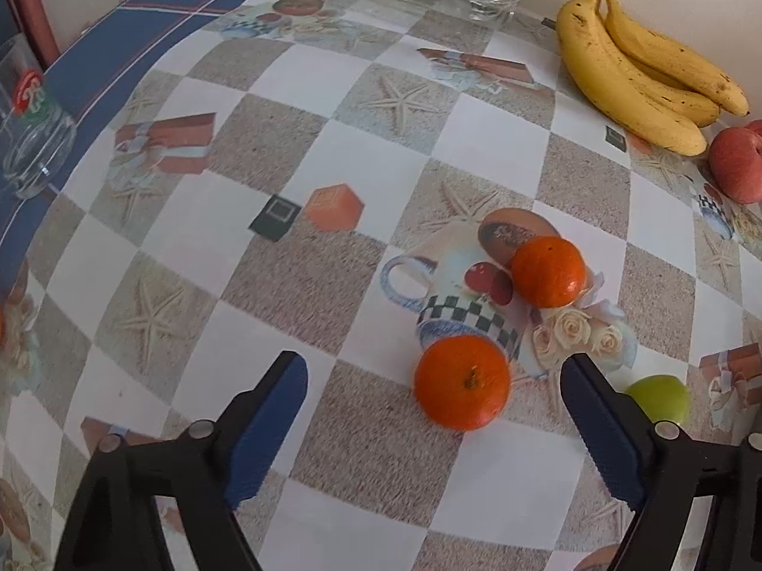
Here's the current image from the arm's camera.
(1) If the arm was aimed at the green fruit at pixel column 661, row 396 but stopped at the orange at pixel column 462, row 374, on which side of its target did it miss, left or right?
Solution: Left
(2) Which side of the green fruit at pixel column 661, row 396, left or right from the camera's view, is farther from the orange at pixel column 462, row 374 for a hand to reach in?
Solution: Right
